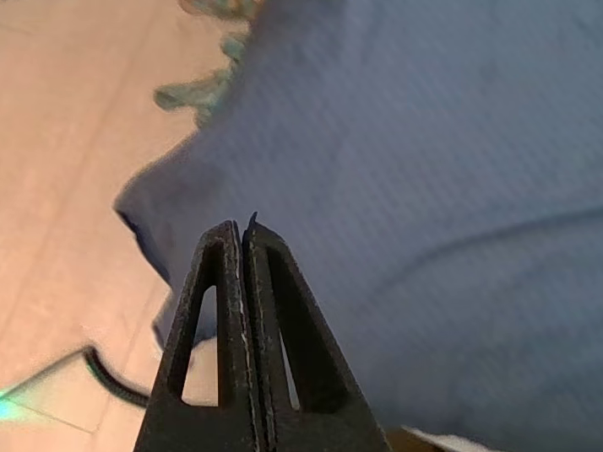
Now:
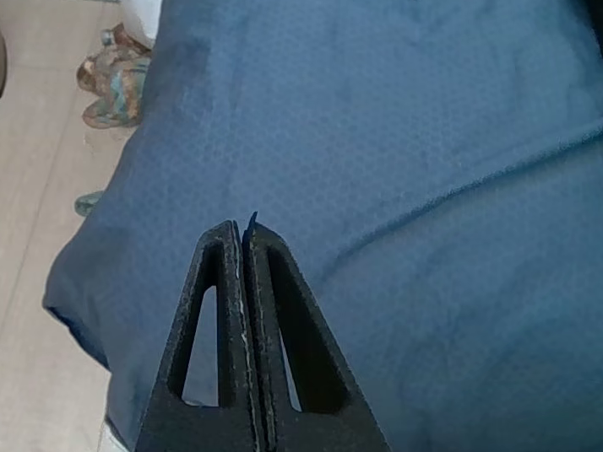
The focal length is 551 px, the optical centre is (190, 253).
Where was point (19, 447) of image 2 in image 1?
[62, 319]
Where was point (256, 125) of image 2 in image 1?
[382, 90]
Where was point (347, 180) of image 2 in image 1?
[464, 172]
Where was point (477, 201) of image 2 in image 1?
[596, 225]
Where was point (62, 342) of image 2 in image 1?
[118, 230]
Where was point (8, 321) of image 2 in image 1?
[70, 198]
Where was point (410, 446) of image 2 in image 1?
[438, 424]
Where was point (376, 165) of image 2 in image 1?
[499, 162]
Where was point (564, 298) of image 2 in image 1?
out of view
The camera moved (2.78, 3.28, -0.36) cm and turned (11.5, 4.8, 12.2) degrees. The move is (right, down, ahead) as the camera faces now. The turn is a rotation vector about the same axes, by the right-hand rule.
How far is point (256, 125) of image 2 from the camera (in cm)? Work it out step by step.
Match in image 1: (382, 90)
Lens distortion: small
With the camera's turn undone = (382, 90) rotated by (-11.5, -4.8, -12.2) degrees = (300, 177)
Parallax in y = 177 − 125 = 52 px
Pixels from centre = 177 − 253 = -76 px
Depth = (focal length × move down − pixels from centre × move ahead) / parallax = (551 × 3.28 − (-76) × (-0.36)) / 52 = (1807.28 − 27.36) / 52 = 1779.92 / 52 = 34.2 cm
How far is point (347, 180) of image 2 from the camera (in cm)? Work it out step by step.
Match in image 1: (464, 172)
Lens distortion: small
With the camera's turn undone = (464, 172) rotated by (-11.5, -4.8, -12.2) degrees = (394, 235)
Parallax in y = 235 − 180 = 55 px
Pixels from centre = 235 − 253 = -18 px
Depth = (focal length × move down − pixels from centre × move ahead) / parallax = (551 × 3.28 − (-18) × (-0.36)) / 55 = (1807.28 − 6.48) / 55 = 1800.8 / 55 = 32.7 cm
